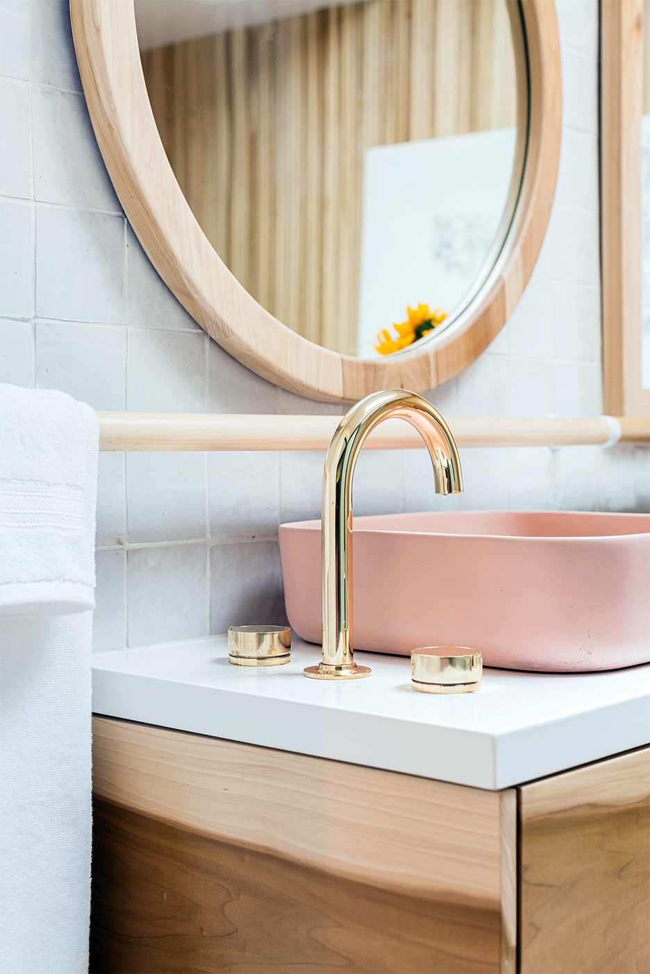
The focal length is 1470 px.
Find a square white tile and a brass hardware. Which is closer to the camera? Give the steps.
Square white tile: pixel (68, 154), depth ≈ 129.0 cm
Brass hardware: pixel (342, 511), depth ≈ 115.4 cm
Comparison: 115.4 < 129.0
Closer to the camera: brass hardware
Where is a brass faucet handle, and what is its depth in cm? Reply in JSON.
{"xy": [446, 669], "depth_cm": 109.3}
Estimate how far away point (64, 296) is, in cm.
128.8
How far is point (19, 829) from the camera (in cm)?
110.4
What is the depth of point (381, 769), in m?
1.024
